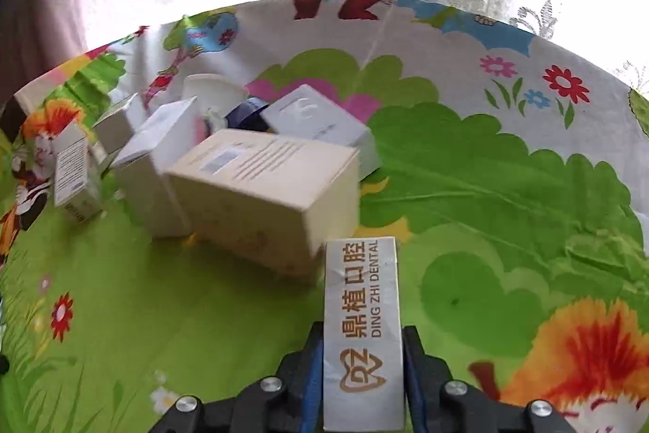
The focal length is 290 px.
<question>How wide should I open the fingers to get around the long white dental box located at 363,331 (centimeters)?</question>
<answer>Around 3.0 centimeters</answer>
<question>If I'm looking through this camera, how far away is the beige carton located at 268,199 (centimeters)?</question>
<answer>Around 10.9 centimeters</answer>
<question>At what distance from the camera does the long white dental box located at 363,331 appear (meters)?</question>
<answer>Around 0.110 meters</answer>
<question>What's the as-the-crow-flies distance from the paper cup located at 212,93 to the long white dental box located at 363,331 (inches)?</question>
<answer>Around 9.7 inches</answer>
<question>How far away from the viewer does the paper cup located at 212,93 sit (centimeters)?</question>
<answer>Around 20.6 centimeters</answer>
